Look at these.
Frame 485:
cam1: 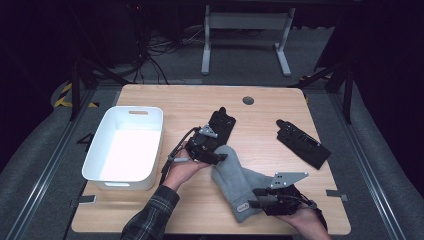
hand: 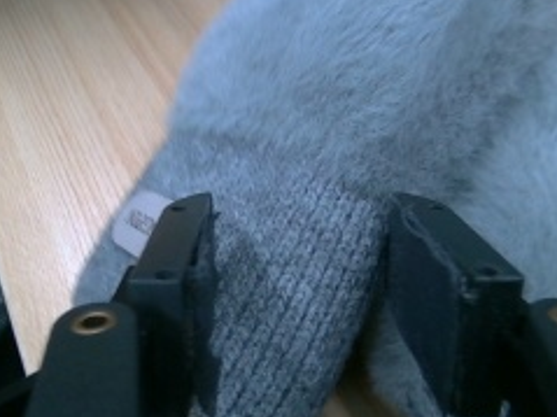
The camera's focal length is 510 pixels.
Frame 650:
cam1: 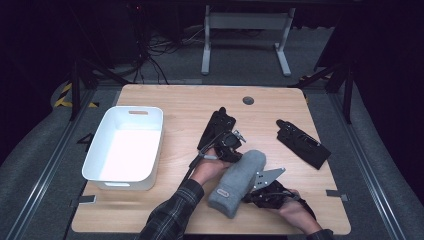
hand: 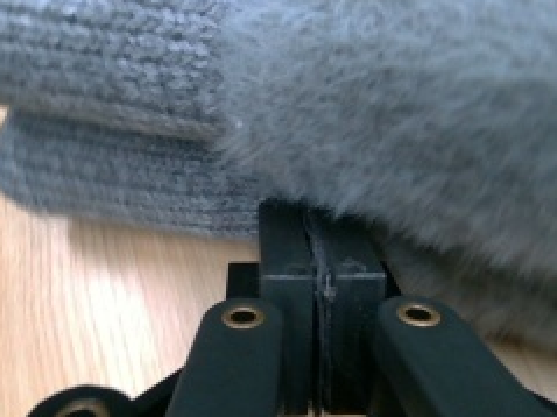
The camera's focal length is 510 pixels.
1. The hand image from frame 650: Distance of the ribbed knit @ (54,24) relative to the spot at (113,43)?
approx. 1.1 centimeters
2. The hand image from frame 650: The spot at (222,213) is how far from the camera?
approx. 9.7 centimeters
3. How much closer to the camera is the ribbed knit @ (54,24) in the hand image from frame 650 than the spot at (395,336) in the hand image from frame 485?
2.3 centimeters
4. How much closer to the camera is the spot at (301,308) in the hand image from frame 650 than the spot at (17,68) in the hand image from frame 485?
14.2 centimeters
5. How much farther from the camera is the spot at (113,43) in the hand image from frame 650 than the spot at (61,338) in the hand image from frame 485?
2.6 centimeters
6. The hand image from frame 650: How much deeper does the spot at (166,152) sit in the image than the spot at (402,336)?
approx. 2.6 centimeters
